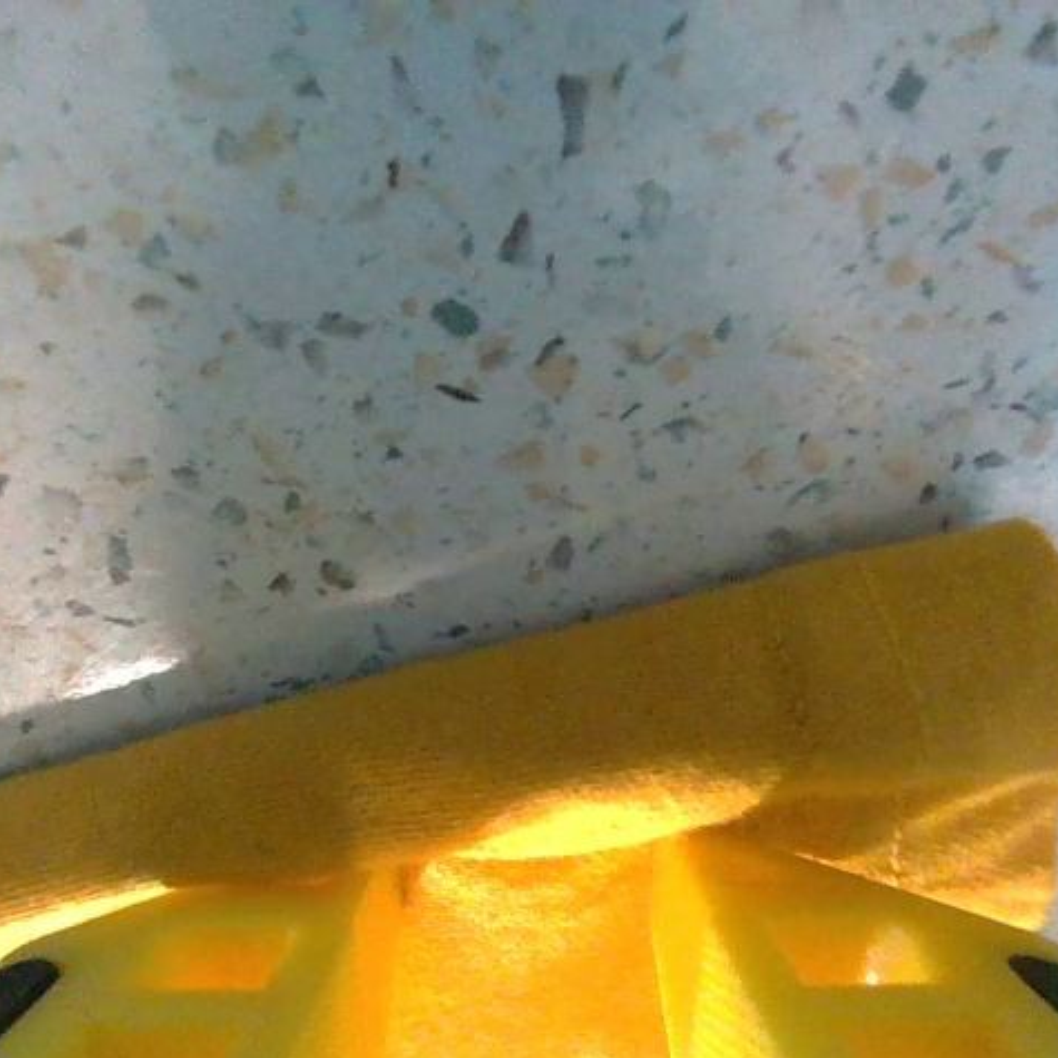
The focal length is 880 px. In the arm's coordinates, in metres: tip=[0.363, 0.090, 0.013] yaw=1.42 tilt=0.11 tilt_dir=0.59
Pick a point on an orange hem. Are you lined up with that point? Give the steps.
Orange hem: at (578, 713)
Where the gripper would land: (525, 857)
Offset right in the picture ≈ 0.004 m
Offset up in the picture ≈ 0.025 m
Picture right, in the arm's axes = (cos(yaw), sin(yaw)) = (cos(1.42), sin(1.42)) = (0.150, 0.989)
Picture up, in the arm's axes = (-sin(yaw), cos(yaw)) = (-0.989, 0.150)
Move = offset right * picture right + offset up * picture up = 0.004 * (0.150, 0.989) + 0.025 * (-0.989, 0.150) = (-0.024, 0.008) m
Target = tip + move = (0.363, 0.090) + (-0.024, 0.008) = (0.339, 0.098) m
Length of the move = sqrt((-0.024)^2 + 0.008^2) = 0.025 m
Lined up (within 0.02 m)? 0.025 >= 0.02, so no
